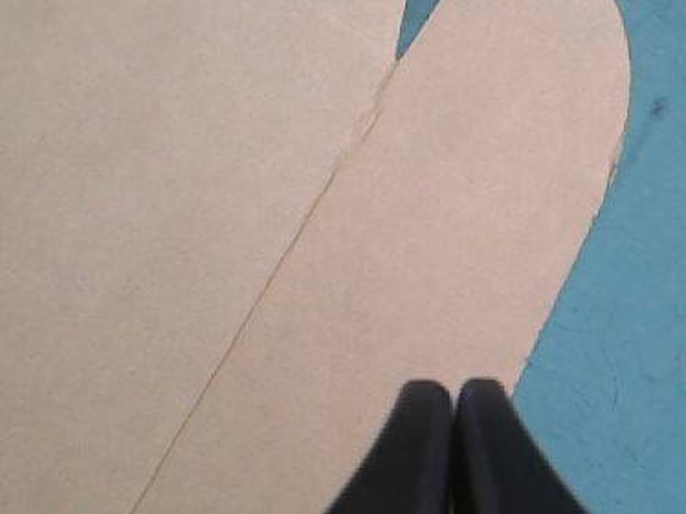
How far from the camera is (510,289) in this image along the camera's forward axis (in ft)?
1.12

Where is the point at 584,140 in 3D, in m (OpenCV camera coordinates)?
(0.098, -0.047, 0.358)

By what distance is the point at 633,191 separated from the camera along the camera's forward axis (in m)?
0.36

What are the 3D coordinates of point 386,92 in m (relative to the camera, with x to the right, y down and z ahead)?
(0.017, -0.065, 0.353)

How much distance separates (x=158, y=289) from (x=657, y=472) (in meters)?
0.19

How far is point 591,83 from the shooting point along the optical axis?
0.36 meters

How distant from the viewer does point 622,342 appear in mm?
343

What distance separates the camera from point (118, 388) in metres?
0.32

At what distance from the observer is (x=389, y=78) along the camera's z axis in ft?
1.16

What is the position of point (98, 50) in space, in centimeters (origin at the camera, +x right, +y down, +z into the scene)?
(-8.9, -7.6, 34.1)

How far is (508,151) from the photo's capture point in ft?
1.16

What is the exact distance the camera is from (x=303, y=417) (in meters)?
0.33

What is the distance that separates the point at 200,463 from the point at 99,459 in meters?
0.03

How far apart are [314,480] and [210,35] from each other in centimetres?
16.9

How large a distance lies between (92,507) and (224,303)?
7.7cm

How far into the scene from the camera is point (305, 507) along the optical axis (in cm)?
32.0

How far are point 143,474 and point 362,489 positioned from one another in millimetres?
240

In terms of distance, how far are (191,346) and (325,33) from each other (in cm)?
13.0
